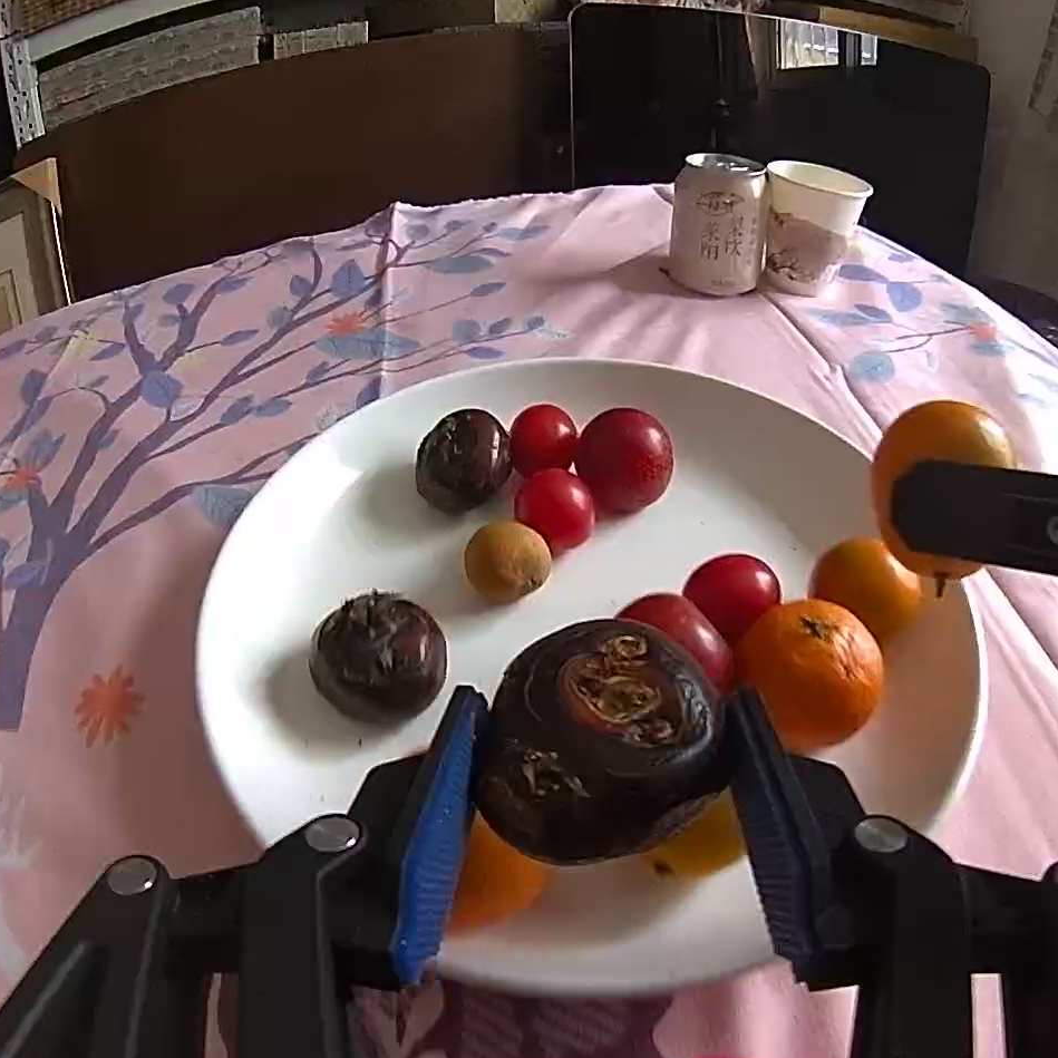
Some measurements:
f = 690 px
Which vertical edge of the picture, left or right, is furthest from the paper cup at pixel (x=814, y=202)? left
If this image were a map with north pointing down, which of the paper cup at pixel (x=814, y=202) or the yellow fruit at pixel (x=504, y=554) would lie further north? the yellow fruit
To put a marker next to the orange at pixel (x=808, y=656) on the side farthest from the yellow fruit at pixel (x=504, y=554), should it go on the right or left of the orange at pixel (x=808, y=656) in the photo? right
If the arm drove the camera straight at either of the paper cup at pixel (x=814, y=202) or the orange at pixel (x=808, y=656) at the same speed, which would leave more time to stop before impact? the paper cup
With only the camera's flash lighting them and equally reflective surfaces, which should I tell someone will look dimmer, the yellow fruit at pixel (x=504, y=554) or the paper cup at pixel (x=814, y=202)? the paper cup
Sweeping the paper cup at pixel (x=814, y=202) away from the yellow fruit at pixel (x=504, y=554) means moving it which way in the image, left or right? right
